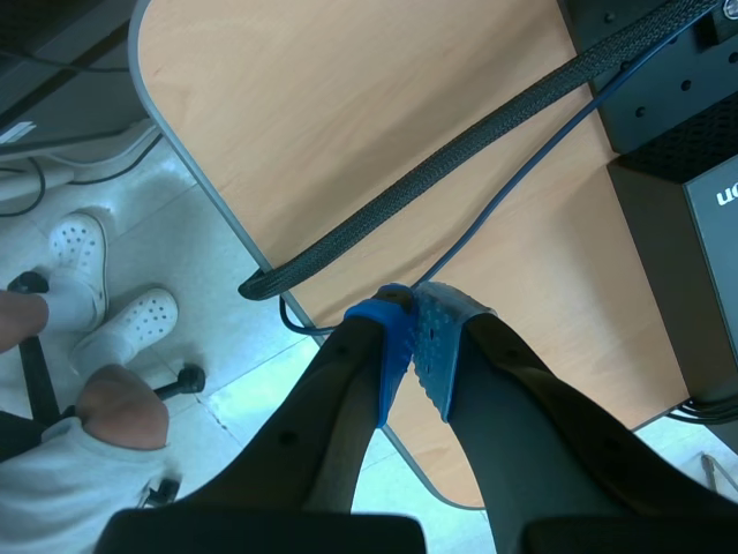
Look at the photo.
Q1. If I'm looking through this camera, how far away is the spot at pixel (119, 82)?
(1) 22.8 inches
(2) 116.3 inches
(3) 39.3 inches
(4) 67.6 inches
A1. 1

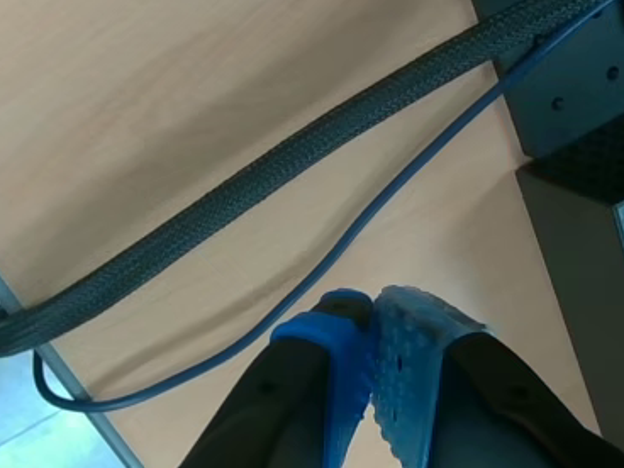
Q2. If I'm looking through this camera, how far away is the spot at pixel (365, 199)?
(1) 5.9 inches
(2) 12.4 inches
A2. 2

